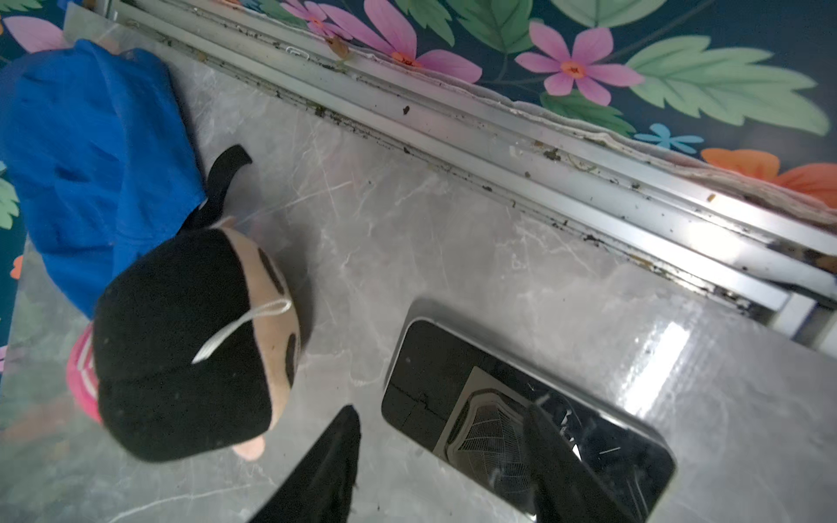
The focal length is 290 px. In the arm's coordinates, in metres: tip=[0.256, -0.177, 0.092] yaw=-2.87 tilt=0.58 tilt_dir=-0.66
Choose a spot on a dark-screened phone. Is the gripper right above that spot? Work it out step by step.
Dark-screened phone: pixel (430, 362)
Where the gripper would land: (480, 348)
Offset right in the image ≈ -0.029 m
Offset up in the image ≈ -0.011 m
Image right, in the arm's axes = (cos(yaw), sin(yaw)) = (cos(-2.87), sin(-2.87)) = (-0.963, -0.268)
Image up, in the arm's axes = (-sin(yaw), cos(yaw)) = (0.268, -0.963)
Move = offset right * image right + offset up * image up = -0.029 * (-0.963, -0.268) + (-0.011) * (0.268, -0.963) = (0.025, 0.018) m
Goal = tip + move = (0.256, -0.177) + (0.025, 0.018) = (0.281, -0.159) m
Distance to move = sqrt(0.025^2 + 0.018^2) = 0.031 m
Lined up (within 0.02 m)? 0.031 >= 0.02, so no
